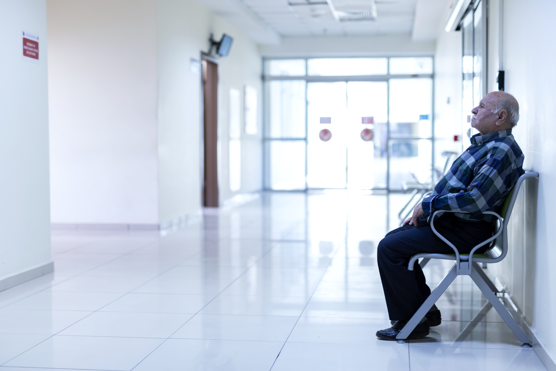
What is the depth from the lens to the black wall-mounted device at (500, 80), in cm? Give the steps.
Opposite edges: (500, 70), (500, 91)
Real size across the line of sight ≈ 13.8 cm
Apparent size = 91 - 70 = 21 px
Focal length ≈ 560 px
Depth = focal length * real size / apparent size = 560 * 13.8 / 21 = 368.0 cm
